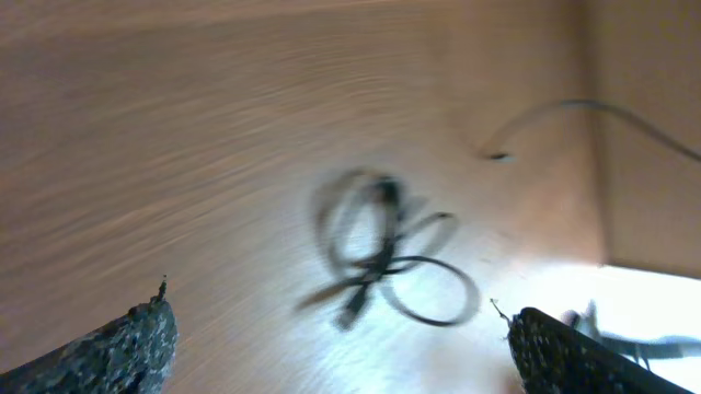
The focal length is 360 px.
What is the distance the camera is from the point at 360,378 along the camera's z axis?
11.39 inches

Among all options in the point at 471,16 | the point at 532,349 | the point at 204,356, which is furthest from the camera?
the point at 471,16

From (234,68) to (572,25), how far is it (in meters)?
0.75

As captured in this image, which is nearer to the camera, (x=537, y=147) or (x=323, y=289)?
(x=323, y=289)

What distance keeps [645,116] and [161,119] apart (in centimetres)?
98.3

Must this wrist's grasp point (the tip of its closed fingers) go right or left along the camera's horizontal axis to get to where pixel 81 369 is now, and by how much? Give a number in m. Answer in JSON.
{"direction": "left", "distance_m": 0.047}

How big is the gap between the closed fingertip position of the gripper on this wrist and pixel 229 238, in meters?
0.14

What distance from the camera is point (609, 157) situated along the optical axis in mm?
866

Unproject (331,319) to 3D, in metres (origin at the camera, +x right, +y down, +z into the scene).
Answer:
(-0.015, 0.091, 0.267)

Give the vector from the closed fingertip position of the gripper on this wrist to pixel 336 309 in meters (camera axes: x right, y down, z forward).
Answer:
(-0.010, 0.051, 0.175)

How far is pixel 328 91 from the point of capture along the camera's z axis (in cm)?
26.3

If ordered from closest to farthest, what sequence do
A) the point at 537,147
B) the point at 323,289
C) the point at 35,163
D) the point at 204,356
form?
the point at 35,163 < the point at 204,356 < the point at 323,289 < the point at 537,147

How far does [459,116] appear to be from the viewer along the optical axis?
395mm

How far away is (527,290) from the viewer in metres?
0.54

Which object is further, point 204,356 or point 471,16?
point 471,16

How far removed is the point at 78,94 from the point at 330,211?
0.16 meters

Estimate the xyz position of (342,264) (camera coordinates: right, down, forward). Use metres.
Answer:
(-0.007, 0.051, 0.274)

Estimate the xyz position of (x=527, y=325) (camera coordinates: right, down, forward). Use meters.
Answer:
(0.045, 0.033, 0.091)

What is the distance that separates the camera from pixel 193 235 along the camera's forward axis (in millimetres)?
197

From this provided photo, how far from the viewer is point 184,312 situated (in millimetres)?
193

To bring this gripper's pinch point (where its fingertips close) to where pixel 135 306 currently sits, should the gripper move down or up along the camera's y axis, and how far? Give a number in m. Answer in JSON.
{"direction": "down", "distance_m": 0.020}

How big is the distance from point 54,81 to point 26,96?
12 millimetres

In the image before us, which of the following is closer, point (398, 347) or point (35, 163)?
point (35, 163)

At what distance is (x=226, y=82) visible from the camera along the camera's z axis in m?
0.21

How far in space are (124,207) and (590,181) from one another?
3.011 feet

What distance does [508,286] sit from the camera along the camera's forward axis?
0.49 meters

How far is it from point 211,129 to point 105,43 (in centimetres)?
6.2
